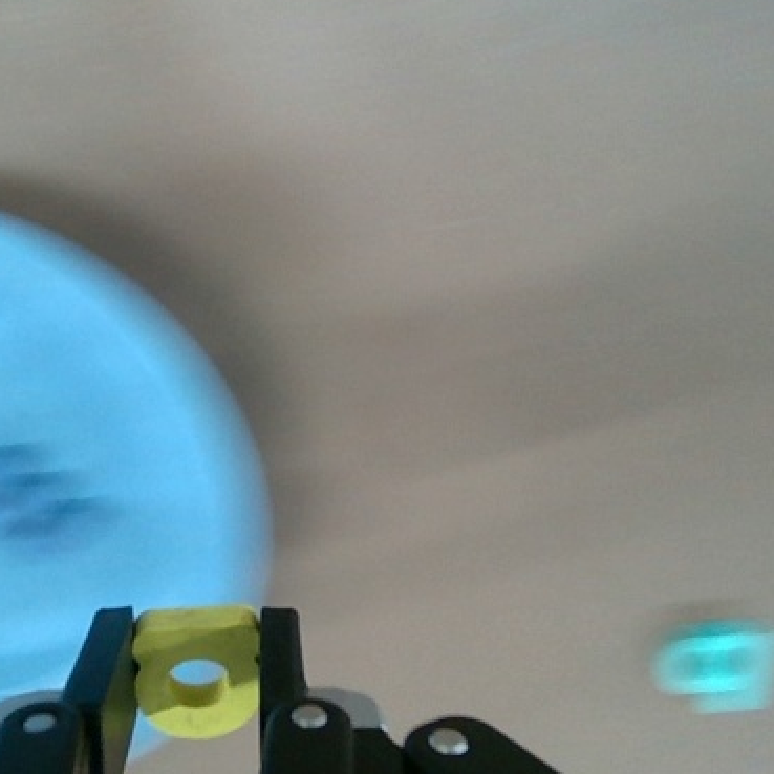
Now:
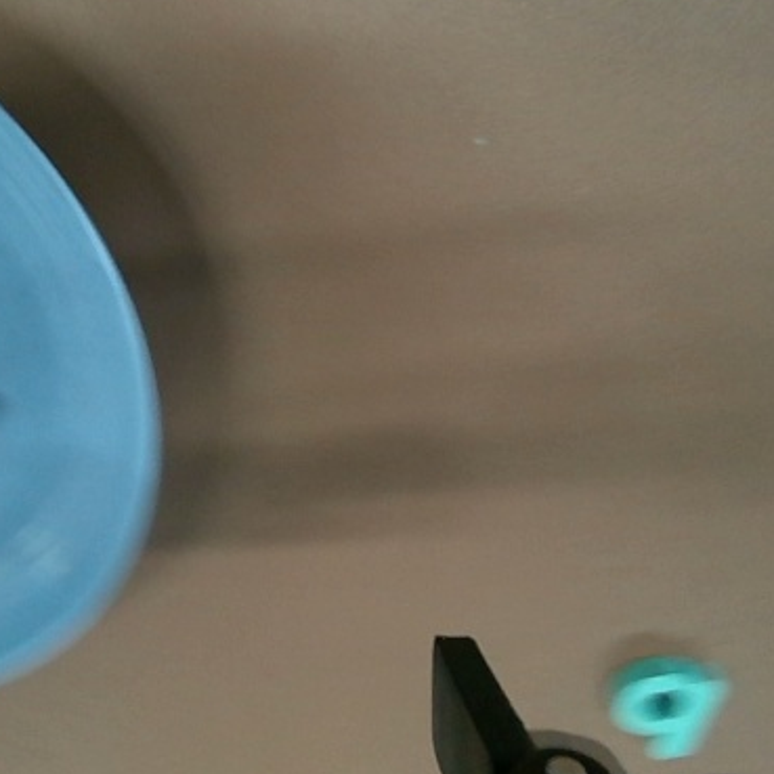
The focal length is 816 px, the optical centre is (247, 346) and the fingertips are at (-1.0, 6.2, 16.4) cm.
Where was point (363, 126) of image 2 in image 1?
[355, 222]
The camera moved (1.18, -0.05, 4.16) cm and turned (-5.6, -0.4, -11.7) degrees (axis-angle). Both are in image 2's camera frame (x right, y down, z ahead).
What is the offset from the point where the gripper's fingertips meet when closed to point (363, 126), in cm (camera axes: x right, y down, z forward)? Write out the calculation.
Same point in image 1: (355, 222)
Lens distortion: small
Without the rotation = (355, 222) rotated by (5.6, 0.4, 11.7) degrees = (394, 165)
Parallax in y = 165 - 126 = 39 px
Pixels from centre = 165 - 346 = -181 px
Depth = (focal length * move down - pixels from centre * move ahead) / parallax = (816 * (-0.05) - (-181) * 4.16) / 39 = (-40.8 - (-752.96)) / 39 = 712.16 / 39 = 18.3 cm
Right of the camera = (x - centre x) * depth / focal length = (363 - 247) * 18.3 / 816 = 2.6 cm
Down from the camera = (y - centre y) * depth / focal length = (126 - 346) * 18.3 / 816 = -4.9 cm
Offset = (right, down, depth) - fingertips = (2.6, -4.9, 18.3) - (-1.0, 6.2, 16.4) = (3.6, -11.1, 1.9) cm
Between the fingers? no
